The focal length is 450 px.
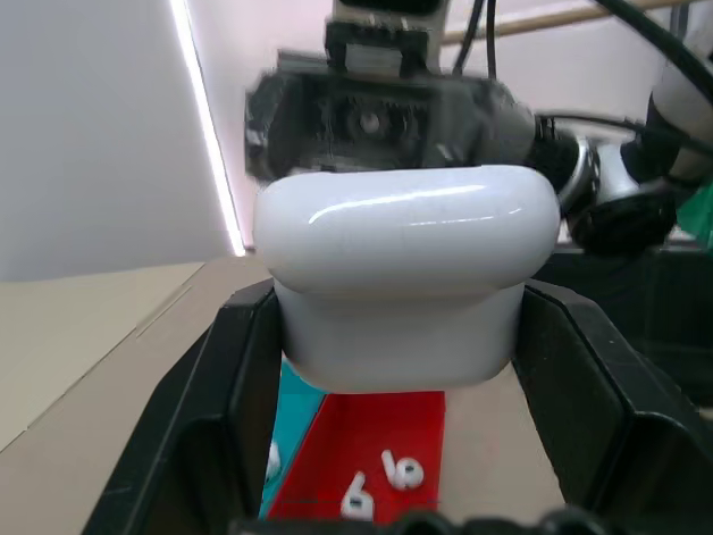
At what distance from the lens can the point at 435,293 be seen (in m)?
0.077

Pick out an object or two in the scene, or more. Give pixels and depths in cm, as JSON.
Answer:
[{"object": "case", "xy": [404, 273], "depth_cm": 7.3}]

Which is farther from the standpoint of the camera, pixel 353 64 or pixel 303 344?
pixel 353 64

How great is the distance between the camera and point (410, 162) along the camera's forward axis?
0.150 metres

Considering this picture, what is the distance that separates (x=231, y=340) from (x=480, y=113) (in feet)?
0.368

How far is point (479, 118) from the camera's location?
0.145m

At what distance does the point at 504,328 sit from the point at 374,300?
27 mm

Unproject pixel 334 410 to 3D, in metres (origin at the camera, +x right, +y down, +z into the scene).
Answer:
(-0.013, 0.087, 0.270)

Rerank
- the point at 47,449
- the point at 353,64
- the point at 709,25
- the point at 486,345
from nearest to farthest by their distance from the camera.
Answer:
the point at 486,345
the point at 353,64
the point at 709,25
the point at 47,449

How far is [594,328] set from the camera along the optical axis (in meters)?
0.073

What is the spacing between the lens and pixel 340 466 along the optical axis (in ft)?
0.847

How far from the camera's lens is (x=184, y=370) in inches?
2.67

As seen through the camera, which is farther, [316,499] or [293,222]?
[316,499]

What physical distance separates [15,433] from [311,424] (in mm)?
253

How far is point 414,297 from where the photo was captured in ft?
0.255

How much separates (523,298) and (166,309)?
0.513 m

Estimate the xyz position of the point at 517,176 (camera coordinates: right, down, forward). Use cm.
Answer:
(2.7, -1.5, 7.4)

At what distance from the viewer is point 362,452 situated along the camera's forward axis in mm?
268
